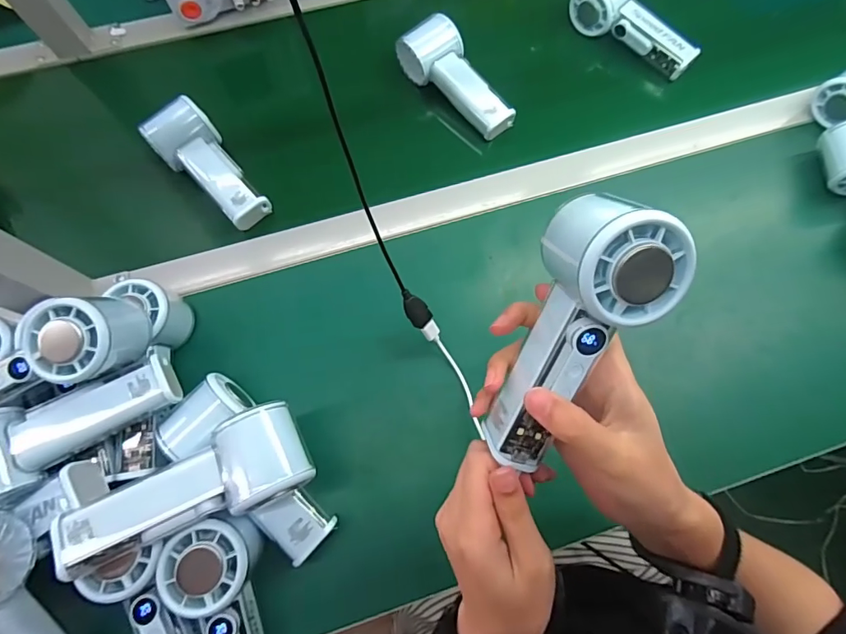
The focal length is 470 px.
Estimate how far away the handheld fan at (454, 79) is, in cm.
51.7
